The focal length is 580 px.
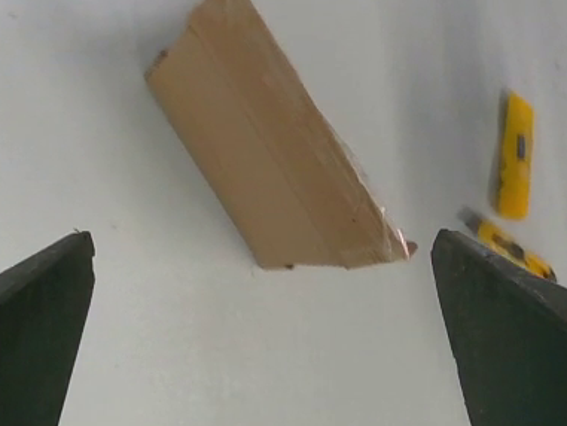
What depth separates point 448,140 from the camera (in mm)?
608

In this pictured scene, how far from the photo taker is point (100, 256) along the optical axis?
419mm

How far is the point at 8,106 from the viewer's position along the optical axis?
0.398 metres

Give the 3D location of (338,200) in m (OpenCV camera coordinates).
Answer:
(0.031, -0.007, 0.333)

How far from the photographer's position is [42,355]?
11.8 cm

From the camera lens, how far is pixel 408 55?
0.594 metres

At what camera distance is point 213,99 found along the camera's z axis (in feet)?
1.236

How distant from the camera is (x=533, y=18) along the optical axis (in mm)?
723

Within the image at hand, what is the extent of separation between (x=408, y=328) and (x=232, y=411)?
0.185 meters

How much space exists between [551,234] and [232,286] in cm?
40.6

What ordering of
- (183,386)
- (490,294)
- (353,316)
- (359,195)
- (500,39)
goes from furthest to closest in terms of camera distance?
(500,39), (353,316), (183,386), (359,195), (490,294)

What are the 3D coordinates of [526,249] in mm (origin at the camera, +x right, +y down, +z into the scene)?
(268, 40, 657)

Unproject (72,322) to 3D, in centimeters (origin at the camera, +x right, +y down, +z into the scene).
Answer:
(-4.8, 2.5, 13.5)

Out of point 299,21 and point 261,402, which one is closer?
point 261,402

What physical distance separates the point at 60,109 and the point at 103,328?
0.159 m

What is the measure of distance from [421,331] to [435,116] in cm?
21.5

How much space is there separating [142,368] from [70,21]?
0.261 metres

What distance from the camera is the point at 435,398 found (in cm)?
55.8

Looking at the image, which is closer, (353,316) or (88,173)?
(88,173)

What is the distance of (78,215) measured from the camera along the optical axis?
41.4 centimetres

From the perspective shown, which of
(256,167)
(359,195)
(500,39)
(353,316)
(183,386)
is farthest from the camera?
(500,39)

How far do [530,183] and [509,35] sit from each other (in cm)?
18.5
